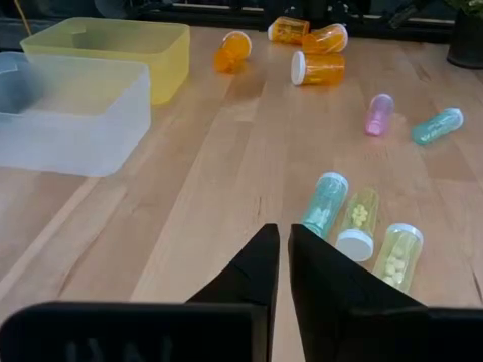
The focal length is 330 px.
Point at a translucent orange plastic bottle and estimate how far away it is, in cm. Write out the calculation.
Location: (233, 51)
Endpoints: (222, 71), (244, 33)
Size in the image = √((244 - 222)² + (71 - 33)²) = 44 px
Physical size ≈ 7.3 cm
Distance = focal length × physical size / size in the image = 330 × 7.3 / 44 = 54.8 cm
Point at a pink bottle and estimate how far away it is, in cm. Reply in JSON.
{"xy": [381, 107], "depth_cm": 39.3}
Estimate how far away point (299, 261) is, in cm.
8.5
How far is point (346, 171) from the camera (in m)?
0.338
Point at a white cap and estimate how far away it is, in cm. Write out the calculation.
Location: (354, 244)
Endpoints: (339, 234), (371, 254)
Size in the image = √((371 - 339)² + (254 - 234)²) = 38 px
Physical size ≈ 2.8 cm
Distance = focal length × physical size / size in the image = 330 × 2.8 / 38 = 24.3 cm
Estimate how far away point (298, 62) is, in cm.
47.1
